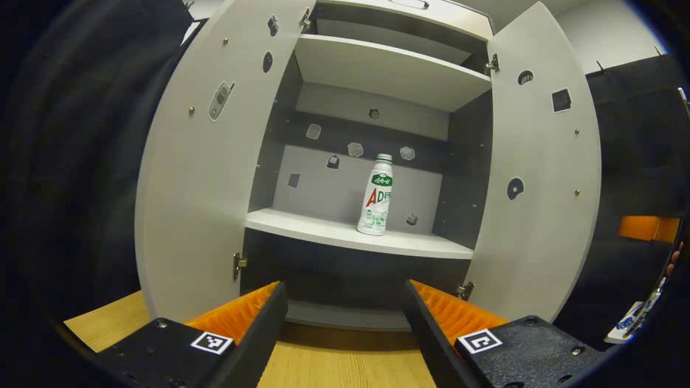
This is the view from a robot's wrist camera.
> Can you tell how far the spot at (503, 246) is from the camera?
The camera is 34.3 centimetres from the spot at (503, 246).
> Verify: the spot at (449, 75) has smaller depth from the camera than the spot at (432, 46). Write 1 for yes and 0 for no.
1
> What depth would a depth sensor at the camera report for the spot at (390, 307)?
Approximately 50.8 centimetres.
> How far back from the lens is the spot at (274, 206)?
The camera is 67.3 centimetres from the spot at (274, 206).
> The spot at (333, 220) — depth?
It's 65.6 centimetres away.
> depth of the spot at (312, 71)
I'd estimate 56.0 centimetres.
> For the log: distance between the spot at (274, 206) and the spot at (333, 220)?
That's roughly 18.1 centimetres.
